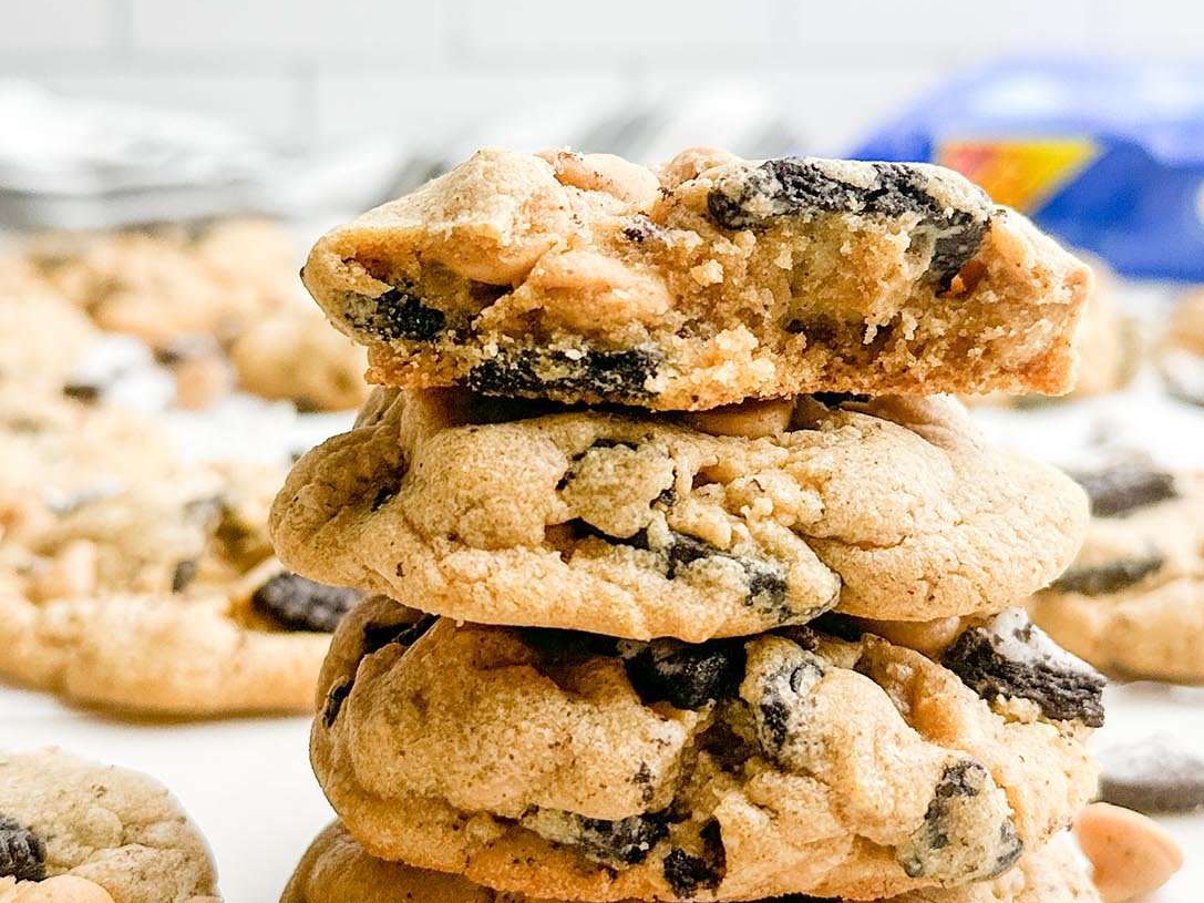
Among the oreo chunk located at (853, 197) and the top cookie in stack located at (699, 283), which one is larger lengthwise?
The top cookie in stack

Depth to the oreo chunk located at (853, 197), please. In mm, please.
241 millimetres

